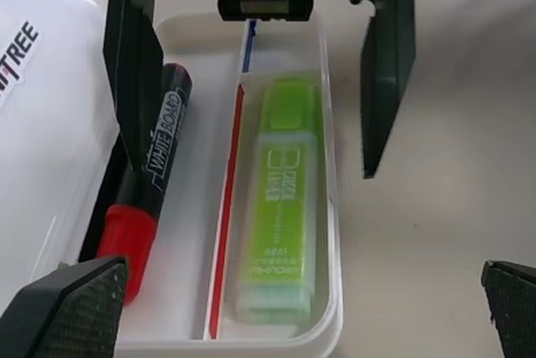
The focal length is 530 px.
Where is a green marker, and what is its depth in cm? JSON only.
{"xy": [277, 267], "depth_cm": 17.1}
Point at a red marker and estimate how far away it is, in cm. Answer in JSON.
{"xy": [133, 216], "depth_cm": 18.9}
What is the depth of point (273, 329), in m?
0.165
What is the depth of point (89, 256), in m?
0.181
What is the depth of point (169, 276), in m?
0.185
